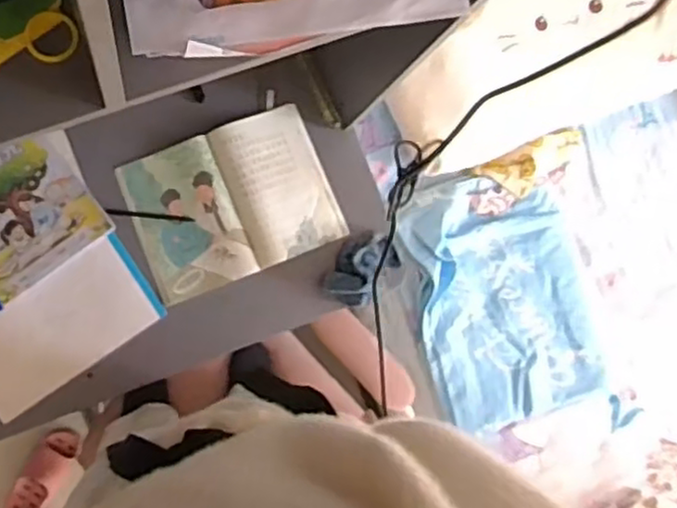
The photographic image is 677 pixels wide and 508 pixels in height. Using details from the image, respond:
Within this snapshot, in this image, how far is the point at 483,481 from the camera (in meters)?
0.363

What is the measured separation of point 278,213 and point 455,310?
506mm

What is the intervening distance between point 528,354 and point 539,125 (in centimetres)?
46.6

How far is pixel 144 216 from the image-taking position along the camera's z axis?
1077mm

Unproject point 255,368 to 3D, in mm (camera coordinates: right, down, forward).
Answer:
(-167, 224, 1390)

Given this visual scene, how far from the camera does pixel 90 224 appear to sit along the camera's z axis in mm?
1043

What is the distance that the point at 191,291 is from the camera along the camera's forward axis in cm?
107.3

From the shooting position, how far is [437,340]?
1.441 meters

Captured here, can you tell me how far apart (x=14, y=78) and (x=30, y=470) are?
1371 millimetres

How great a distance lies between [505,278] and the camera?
4.929ft

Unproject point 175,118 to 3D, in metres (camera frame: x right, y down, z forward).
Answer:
(-0.259, -0.216, 1.082)

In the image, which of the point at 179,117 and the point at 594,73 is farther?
the point at 594,73

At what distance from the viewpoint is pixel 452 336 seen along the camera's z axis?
145.5cm

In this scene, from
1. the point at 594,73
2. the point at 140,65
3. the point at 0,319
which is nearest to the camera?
the point at 140,65

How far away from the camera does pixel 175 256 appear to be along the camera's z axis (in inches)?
42.35

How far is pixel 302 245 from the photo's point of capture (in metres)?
1.112

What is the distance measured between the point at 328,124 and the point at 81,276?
0.463 m

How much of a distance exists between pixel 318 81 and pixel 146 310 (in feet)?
1.496

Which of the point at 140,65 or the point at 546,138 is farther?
the point at 546,138

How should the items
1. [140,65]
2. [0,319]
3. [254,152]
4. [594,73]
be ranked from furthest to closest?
[594,73] → [254,152] → [0,319] → [140,65]

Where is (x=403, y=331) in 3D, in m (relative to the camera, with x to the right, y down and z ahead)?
(0.122, 0.152, 1.449)

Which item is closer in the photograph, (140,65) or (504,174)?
(140,65)

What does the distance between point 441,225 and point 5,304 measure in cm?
82.4
